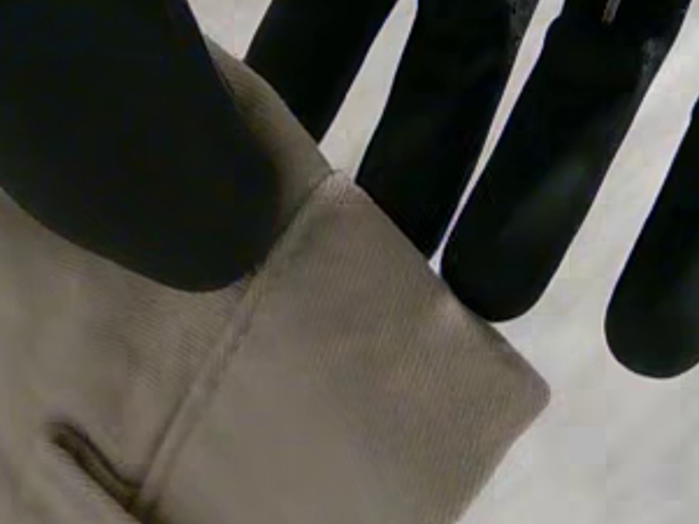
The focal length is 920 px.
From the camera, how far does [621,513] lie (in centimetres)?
53.3

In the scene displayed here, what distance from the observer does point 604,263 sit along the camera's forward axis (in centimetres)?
61.6

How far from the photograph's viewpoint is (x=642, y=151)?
0.651 metres

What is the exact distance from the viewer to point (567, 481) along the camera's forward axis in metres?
0.542

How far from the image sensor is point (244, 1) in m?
0.709

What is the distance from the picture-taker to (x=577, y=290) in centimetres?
60.6
